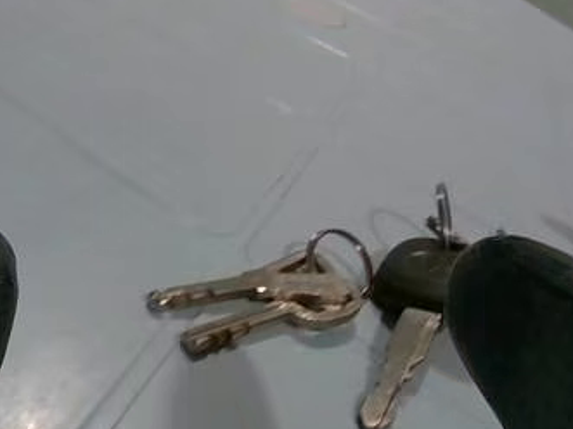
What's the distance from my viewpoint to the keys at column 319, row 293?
Estimated at 18.6 cm.
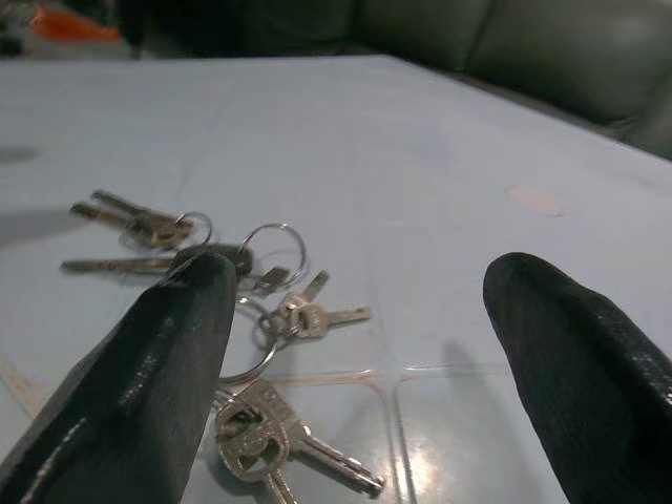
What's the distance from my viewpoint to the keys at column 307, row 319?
Estimated at 18.5 cm.
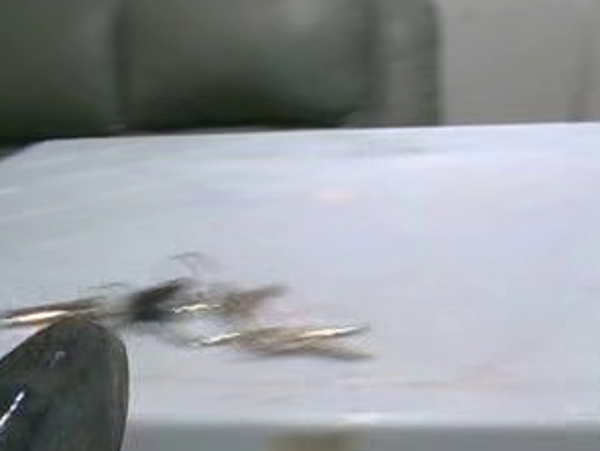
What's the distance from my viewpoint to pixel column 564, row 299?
Estimated at 43.8 cm.
